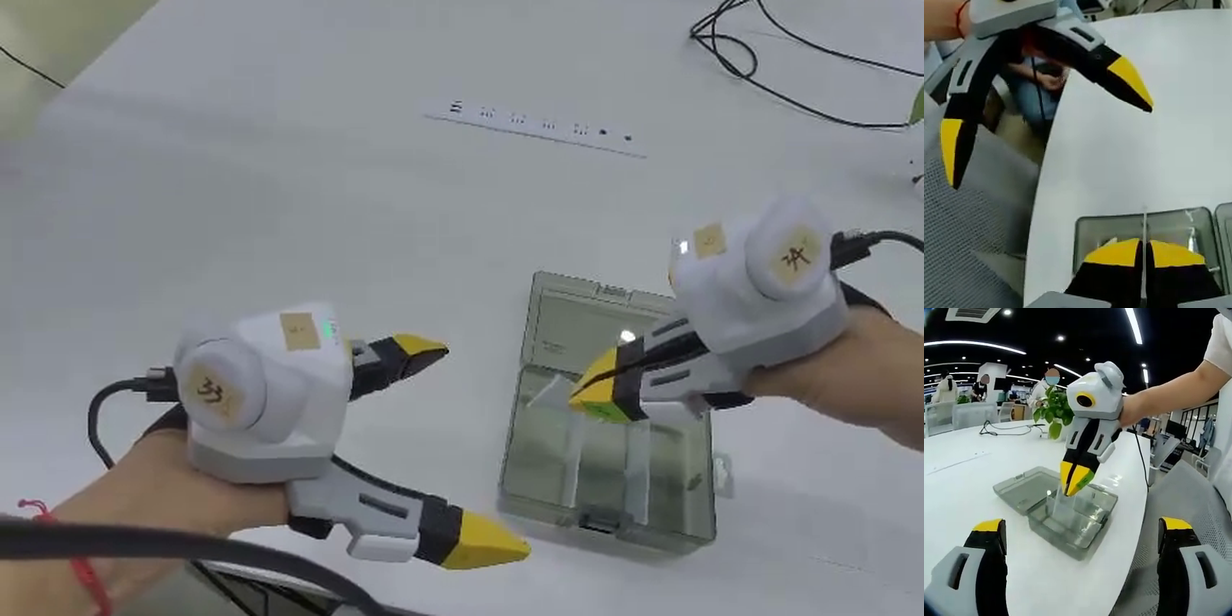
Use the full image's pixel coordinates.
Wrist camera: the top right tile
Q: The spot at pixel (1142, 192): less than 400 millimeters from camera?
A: Yes.
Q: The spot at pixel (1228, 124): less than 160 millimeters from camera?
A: No.
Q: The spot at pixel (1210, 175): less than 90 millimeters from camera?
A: No.
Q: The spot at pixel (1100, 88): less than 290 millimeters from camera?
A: No.
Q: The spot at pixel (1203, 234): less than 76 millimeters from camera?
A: No.
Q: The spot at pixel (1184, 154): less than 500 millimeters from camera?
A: Yes.
